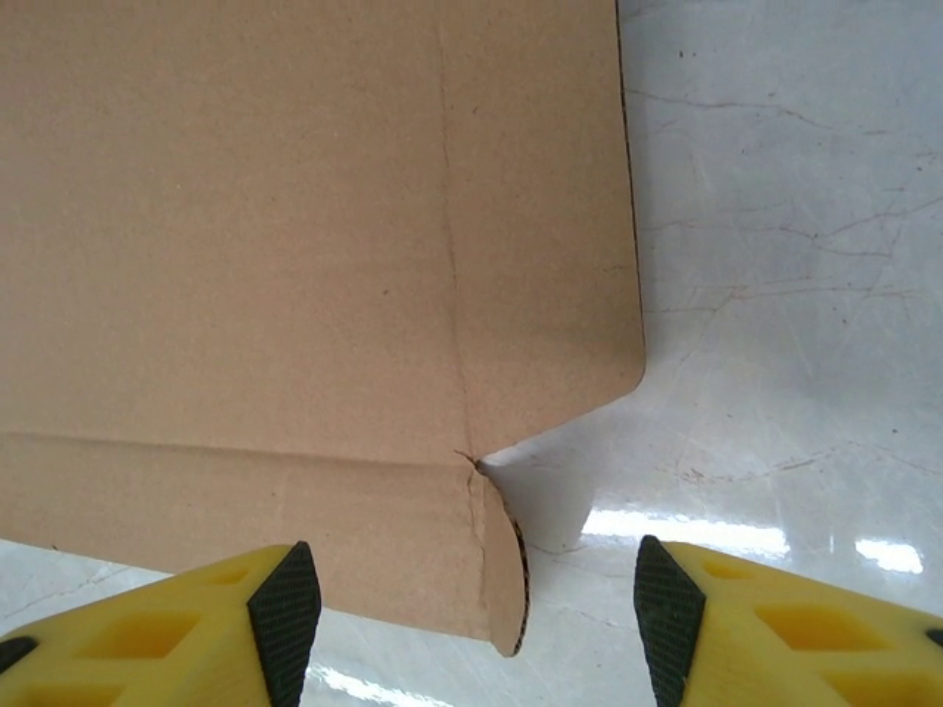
How big is the sideways gap from the hand to the cardboard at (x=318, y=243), and which way? Reply in plain English.
The left-right offset of the cardboard with respect to the end effector is 0.044 m left.

Is the cardboard beyond where the jaws end up after a 0.07 m advance along their pointing direction?
Yes

